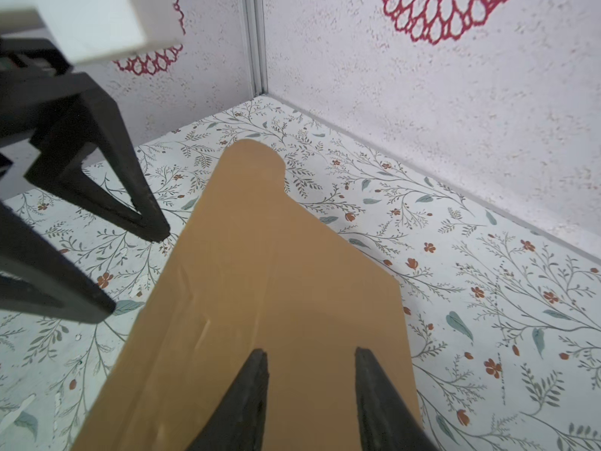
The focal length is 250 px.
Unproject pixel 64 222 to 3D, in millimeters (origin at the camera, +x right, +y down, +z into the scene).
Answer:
(-330, -4, 368)

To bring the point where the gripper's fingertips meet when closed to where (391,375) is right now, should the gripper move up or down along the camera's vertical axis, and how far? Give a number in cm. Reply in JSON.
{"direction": "down", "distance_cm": 5.8}

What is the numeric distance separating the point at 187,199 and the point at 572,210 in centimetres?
58.8

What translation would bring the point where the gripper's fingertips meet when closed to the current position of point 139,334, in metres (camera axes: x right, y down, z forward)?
(-0.066, -0.011, 0.003)

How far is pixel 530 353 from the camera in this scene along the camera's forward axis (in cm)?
26.1

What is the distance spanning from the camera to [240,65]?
62.6 centimetres

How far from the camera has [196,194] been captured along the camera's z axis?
40.5 centimetres

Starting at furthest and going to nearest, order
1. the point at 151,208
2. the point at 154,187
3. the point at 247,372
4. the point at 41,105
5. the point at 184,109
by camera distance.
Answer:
the point at 184,109 > the point at 154,187 > the point at 151,208 > the point at 41,105 > the point at 247,372

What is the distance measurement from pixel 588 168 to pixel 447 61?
241mm

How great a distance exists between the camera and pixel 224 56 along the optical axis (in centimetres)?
58.9

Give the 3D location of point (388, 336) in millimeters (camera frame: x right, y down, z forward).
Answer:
(72, 84, 203)

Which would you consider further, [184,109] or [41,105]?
[184,109]

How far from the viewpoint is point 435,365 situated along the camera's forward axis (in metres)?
0.255

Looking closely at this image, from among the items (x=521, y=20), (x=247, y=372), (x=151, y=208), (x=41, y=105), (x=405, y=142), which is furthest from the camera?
(x=405, y=142)

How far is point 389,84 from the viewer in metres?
0.454

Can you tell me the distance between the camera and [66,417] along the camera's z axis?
9.09 inches

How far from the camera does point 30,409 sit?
23.5 cm

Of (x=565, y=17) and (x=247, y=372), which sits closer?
(x=247, y=372)

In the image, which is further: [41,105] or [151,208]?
[151,208]

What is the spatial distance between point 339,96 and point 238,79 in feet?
0.910

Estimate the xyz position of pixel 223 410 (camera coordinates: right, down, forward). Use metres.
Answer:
(-0.020, 0.045, 0.067)

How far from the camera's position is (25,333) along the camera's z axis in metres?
0.275

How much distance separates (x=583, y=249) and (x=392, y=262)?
1.032 ft

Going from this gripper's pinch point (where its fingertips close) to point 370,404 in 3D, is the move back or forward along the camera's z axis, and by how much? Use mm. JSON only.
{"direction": "back", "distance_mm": 24}

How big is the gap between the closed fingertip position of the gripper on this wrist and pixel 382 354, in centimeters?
11.5

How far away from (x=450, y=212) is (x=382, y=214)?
112 millimetres

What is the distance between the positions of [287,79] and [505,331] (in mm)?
621
